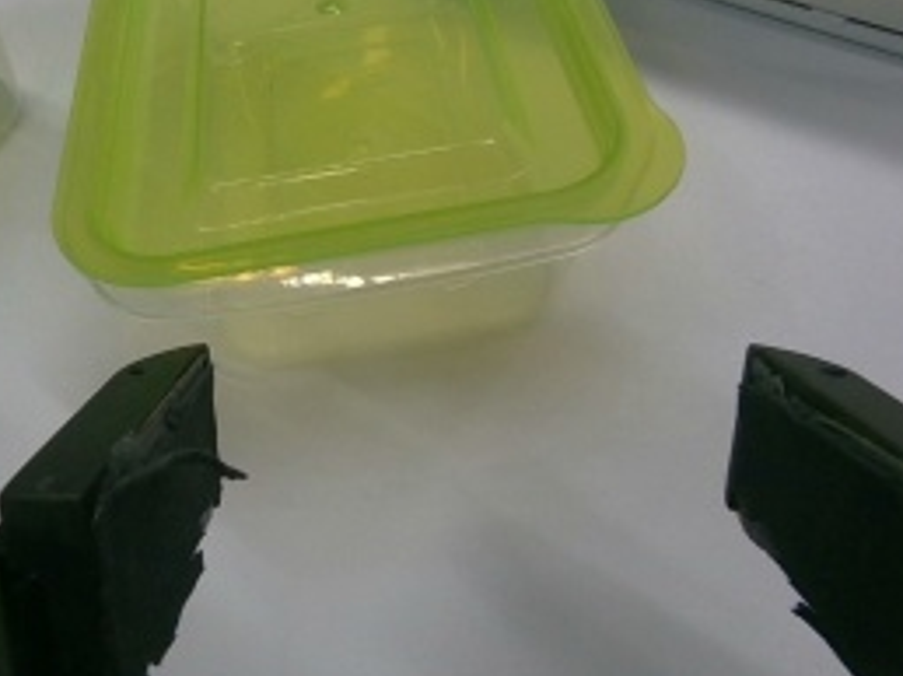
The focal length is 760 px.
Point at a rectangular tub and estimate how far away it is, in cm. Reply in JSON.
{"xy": [351, 124], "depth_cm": 21.0}
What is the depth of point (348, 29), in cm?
23.2
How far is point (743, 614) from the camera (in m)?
0.14
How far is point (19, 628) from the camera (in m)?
0.07
